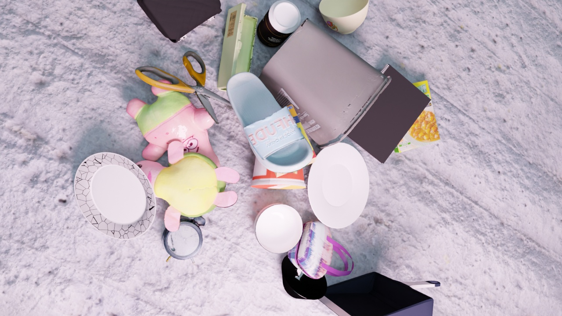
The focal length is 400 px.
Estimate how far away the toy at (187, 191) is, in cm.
84.7
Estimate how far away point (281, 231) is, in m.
0.906
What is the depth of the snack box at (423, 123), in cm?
106.3
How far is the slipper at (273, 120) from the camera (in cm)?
80.0
